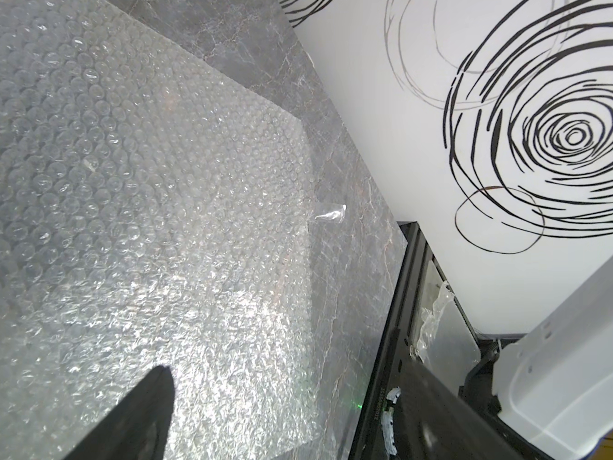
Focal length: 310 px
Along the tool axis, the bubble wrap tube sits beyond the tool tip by 100 mm.
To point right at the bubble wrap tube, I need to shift 119 mm left and 11 mm up.
